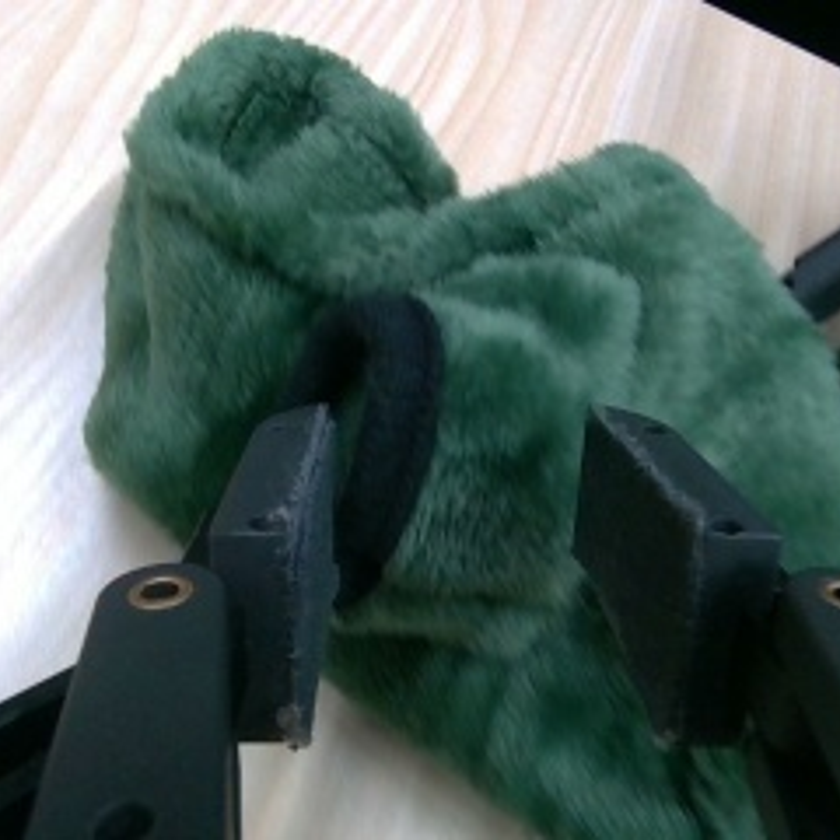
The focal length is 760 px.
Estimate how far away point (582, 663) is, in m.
0.133
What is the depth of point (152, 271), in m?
0.146
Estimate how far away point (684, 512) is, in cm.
7.6
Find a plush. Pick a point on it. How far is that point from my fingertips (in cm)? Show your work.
Where the fingertips would meet: pixel (456, 470), depth: about 11.4 cm
Plush: pixel (596, 285), depth: about 13.4 cm
Forward = object depth - fingertip depth = 13.4 - 11.4 = 2.0 cm
Right of the fingertips: about 2.7 cm
Down from the fingertips: about -3.1 cm
Total distance = sqrt(forward^2 + right^2 + down^2) = sqrt(2.0^2 + 2.7^2 + (-3.1)^2) = 4.6 cm
